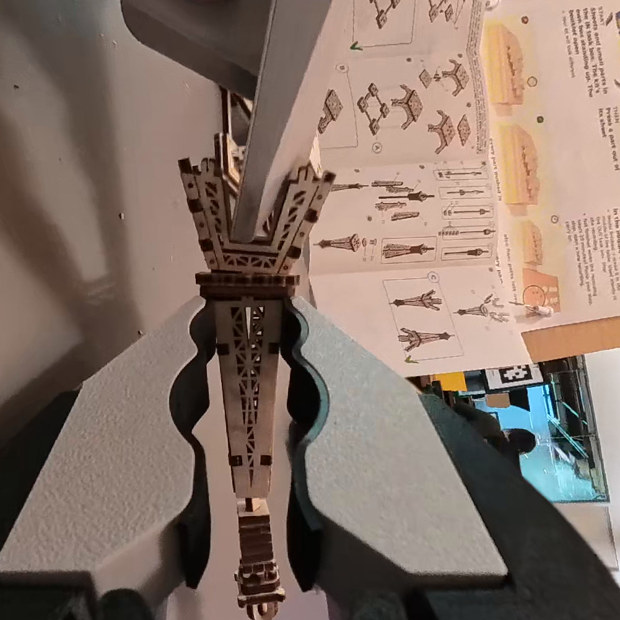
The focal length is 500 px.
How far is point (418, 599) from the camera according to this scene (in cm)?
6.2

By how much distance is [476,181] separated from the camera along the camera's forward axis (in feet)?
1.395

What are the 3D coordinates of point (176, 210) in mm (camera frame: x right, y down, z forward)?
(-53, -38, 191)

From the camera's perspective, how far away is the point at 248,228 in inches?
4.90

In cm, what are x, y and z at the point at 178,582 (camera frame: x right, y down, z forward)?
(-2.0, 4.2, 7.2)

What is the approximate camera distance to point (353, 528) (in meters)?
0.068

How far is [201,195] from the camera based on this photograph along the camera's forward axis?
12.3 cm

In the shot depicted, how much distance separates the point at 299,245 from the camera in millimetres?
130

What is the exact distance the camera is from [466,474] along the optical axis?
79mm

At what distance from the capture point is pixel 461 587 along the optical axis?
63 millimetres

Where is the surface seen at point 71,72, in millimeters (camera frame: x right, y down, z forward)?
(-71, -70, 143)

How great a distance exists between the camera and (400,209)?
1.304 ft
